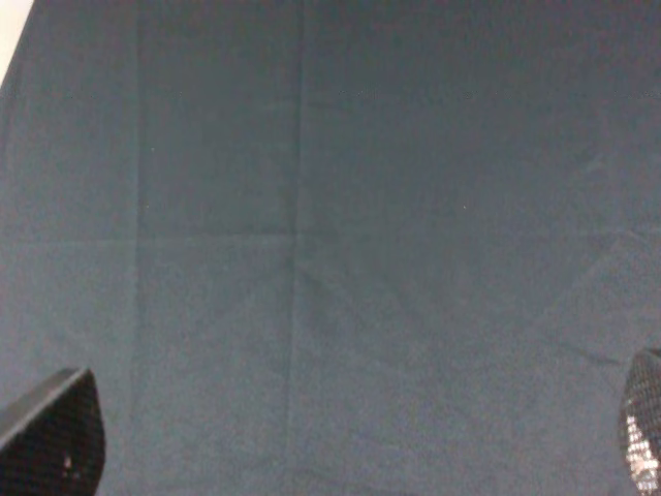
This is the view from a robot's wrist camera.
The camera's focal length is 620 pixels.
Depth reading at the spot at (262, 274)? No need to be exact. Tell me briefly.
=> Approximately 39 cm.
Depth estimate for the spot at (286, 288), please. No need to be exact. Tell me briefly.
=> Its depth is about 38 cm.
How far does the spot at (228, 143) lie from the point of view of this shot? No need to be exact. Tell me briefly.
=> Looks like 44 cm.
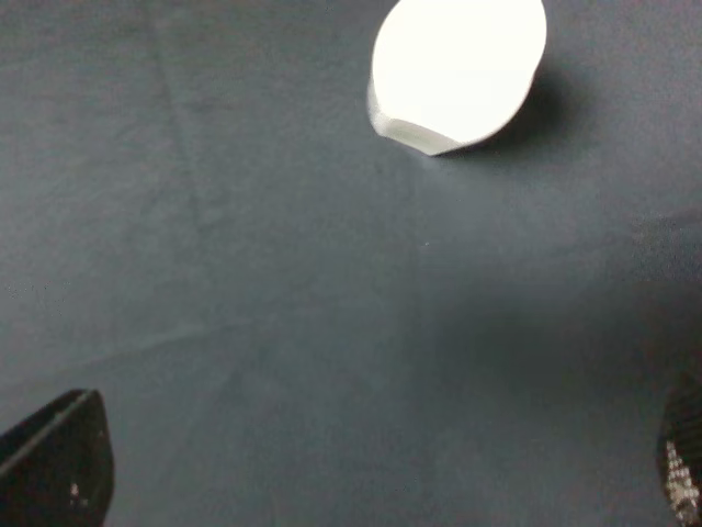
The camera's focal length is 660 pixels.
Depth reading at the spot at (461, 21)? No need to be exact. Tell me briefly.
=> Approximately 25 cm.
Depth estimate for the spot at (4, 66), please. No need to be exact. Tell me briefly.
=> Its depth is about 34 cm.
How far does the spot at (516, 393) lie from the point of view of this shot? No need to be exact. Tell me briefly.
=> Looks like 36 cm.
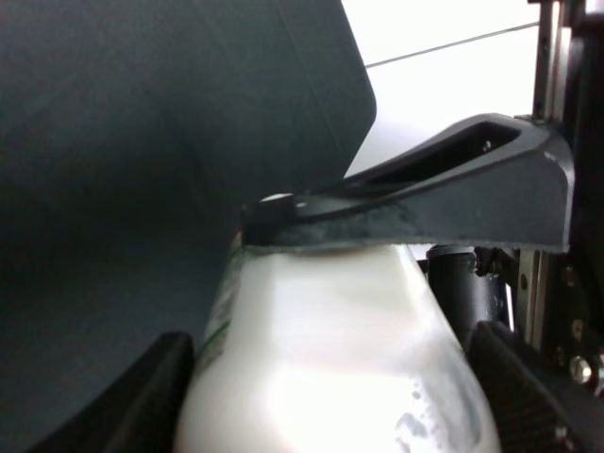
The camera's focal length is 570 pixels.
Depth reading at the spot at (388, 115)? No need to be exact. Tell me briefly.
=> Approximately 74 cm.
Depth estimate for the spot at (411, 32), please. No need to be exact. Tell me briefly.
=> Its depth is about 69 cm.
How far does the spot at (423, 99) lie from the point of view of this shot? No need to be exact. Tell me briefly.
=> Looks like 72 cm.
